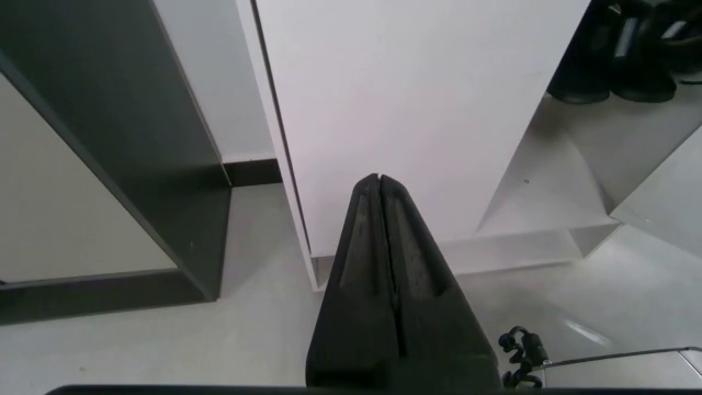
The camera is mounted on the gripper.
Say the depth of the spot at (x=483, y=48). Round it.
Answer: 26 cm
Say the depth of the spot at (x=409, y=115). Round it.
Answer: 30 cm
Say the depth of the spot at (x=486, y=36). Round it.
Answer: 25 cm
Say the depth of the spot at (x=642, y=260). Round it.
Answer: 58 cm
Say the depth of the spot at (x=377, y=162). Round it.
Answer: 34 cm
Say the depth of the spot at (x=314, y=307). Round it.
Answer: 55 cm
